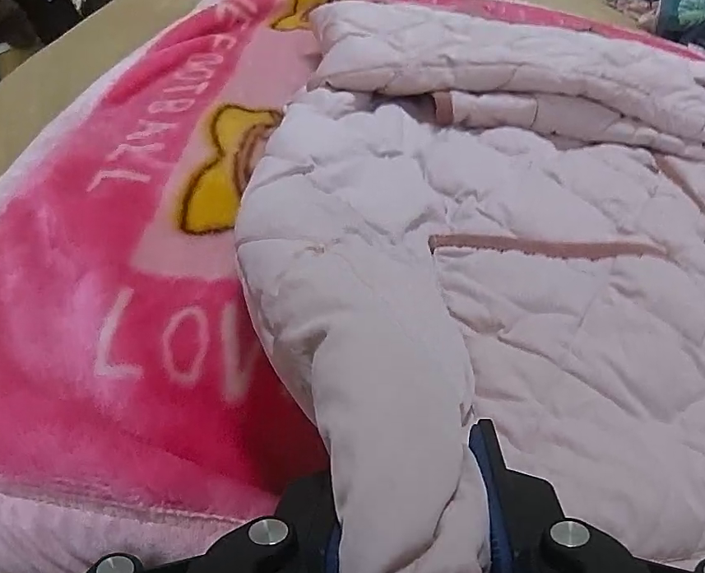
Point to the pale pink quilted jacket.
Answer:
[623,302]

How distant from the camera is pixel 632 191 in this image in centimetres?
29.4

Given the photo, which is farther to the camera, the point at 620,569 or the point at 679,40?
the point at 679,40

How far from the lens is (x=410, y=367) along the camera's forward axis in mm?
110

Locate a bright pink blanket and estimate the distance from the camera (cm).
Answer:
[31, 318], 22.5 cm

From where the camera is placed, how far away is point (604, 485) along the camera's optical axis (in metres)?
0.15

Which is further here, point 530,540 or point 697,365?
point 697,365

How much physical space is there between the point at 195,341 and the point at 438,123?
0.23m

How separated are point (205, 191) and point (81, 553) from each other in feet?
0.76

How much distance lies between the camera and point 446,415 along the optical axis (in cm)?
10.0

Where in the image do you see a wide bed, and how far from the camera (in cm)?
(5, 137), 40.5 cm

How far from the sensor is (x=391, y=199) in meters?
0.26

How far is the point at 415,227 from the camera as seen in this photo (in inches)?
9.72

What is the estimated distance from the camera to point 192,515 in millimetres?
155

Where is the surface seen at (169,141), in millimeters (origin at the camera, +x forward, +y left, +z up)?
(357, 141, 111)

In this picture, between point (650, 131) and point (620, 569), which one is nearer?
point (620, 569)

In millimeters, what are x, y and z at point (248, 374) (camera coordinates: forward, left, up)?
(211, 45, -37)

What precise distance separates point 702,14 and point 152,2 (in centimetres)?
111.4

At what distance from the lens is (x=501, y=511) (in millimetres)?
79

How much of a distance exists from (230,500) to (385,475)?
3.90 inches
